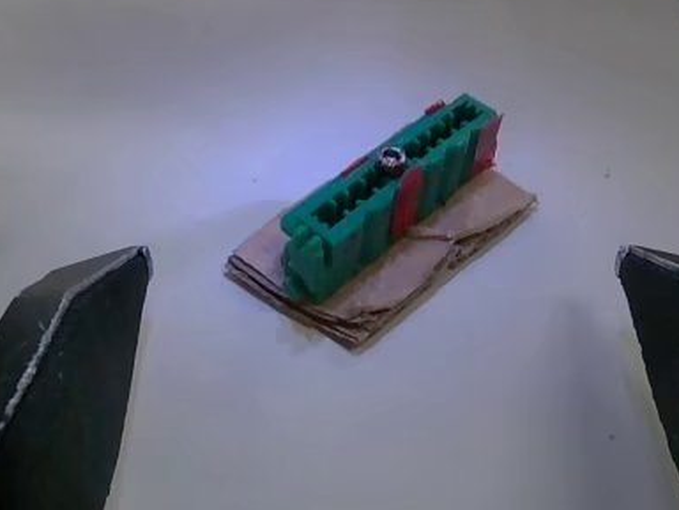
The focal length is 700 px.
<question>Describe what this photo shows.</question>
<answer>A green plastic piece with a row of slots along its top and red strips on its sides rests on some layered brown cardboard. The cardboard lies on a plain, pale surface. Two dark gripper fingers reach in from the left and right edges.</answer>
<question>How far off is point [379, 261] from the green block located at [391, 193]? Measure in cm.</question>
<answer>That's roughly 1.3 cm.</answer>
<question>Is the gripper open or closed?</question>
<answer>Open</answer>
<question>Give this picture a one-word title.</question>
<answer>Connector</answer>
